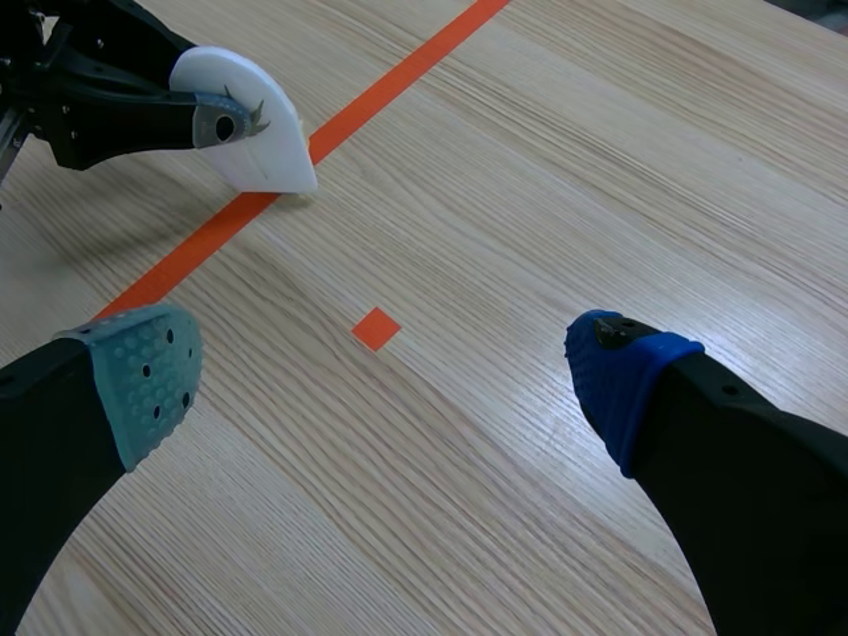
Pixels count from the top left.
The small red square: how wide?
21 millimetres.

